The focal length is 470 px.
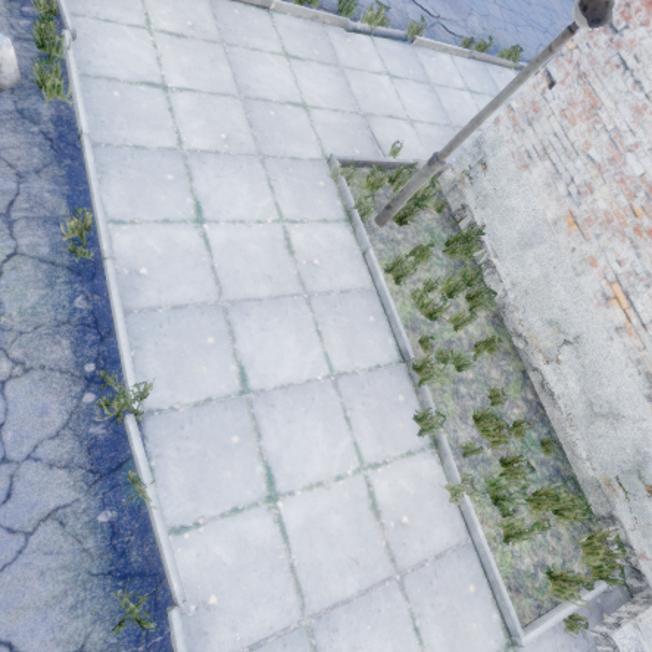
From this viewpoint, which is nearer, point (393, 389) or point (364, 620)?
point (364, 620)

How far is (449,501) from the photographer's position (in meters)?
5.09

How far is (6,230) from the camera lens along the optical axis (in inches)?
165

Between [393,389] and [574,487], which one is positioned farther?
[574,487]

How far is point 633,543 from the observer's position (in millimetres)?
5623

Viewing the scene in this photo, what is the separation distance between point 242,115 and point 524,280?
14.3 feet

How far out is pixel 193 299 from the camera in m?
4.73

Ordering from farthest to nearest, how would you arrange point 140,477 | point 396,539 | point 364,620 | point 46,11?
point 46,11 > point 396,539 > point 364,620 > point 140,477

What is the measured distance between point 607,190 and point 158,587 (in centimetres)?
591

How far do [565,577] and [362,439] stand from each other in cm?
257

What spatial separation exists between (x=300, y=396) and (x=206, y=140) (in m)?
3.33

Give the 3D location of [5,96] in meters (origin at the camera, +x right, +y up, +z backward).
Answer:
(-3.30, 2.36, -4.72)

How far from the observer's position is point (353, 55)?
7915 mm

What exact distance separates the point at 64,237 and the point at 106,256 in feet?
1.46

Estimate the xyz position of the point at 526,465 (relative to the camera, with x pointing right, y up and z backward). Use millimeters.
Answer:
(2221, -1552, -5331)

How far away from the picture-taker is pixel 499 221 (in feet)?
21.7

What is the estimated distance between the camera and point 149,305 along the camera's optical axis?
4498 millimetres

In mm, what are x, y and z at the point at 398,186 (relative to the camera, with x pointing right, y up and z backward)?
(1032, 2020, -6801)

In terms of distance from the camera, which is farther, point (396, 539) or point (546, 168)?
point (546, 168)

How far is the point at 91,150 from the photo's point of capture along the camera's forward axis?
4747 millimetres

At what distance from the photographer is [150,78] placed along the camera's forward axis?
569 centimetres

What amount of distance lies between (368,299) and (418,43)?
6.12 metres

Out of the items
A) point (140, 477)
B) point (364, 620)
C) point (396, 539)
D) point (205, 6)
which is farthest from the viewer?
point (205, 6)
